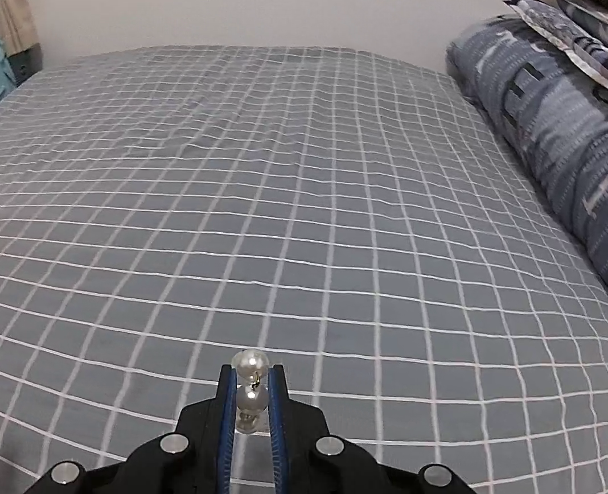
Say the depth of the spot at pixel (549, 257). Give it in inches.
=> 17.1 inches
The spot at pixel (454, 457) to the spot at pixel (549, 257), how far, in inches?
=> 14.4 inches
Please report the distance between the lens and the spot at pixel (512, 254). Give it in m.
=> 0.422 metres
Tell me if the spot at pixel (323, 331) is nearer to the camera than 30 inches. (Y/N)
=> Y
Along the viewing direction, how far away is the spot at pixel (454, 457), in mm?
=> 217 millimetres
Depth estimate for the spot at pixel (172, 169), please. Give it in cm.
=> 49.4 centimetres
